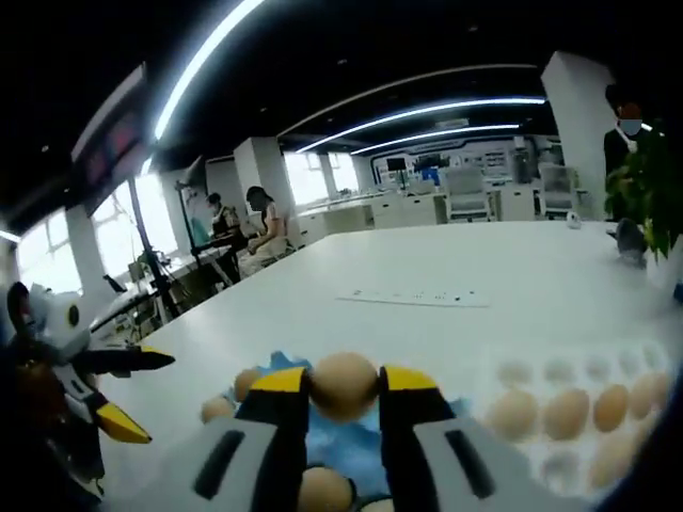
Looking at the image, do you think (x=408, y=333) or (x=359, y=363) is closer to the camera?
(x=359, y=363)

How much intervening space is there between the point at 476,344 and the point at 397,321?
120 millimetres

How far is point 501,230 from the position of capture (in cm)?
58.2

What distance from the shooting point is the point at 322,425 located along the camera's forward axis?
6.07 inches

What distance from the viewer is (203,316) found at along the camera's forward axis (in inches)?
17.37

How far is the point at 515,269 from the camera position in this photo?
0.35 meters

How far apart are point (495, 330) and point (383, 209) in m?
2.38

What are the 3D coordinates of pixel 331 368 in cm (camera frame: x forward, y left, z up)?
(10.9, 0.7, -5.5)

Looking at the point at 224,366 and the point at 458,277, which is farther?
the point at 458,277

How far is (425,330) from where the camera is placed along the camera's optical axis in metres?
0.28

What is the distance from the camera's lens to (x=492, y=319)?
0.26 m

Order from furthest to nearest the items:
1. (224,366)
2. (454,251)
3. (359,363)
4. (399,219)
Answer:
(399,219)
(454,251)
(224,366)
(359,363)

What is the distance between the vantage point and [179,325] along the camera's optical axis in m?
0.41

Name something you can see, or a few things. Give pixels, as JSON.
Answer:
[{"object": "eggs", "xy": [566, 411]}]

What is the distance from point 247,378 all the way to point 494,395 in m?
0.26

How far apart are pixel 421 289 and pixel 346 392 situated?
0.31m

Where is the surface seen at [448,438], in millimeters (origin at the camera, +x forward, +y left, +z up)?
(44, -30, -50)

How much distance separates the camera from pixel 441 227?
28.53 inches
